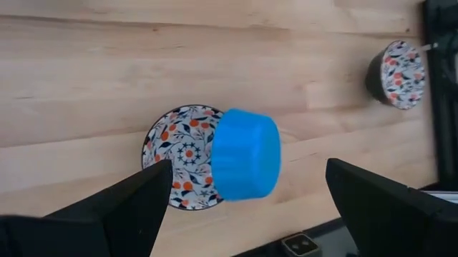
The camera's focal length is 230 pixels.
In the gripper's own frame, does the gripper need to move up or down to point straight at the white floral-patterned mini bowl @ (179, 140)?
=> Down
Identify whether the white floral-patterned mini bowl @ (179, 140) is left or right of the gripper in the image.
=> Left
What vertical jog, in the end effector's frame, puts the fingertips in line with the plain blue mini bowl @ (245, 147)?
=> Down: 4.3cm
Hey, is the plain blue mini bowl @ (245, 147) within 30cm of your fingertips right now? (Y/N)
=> Y
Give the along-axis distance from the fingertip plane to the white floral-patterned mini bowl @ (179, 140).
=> ~18.0cm
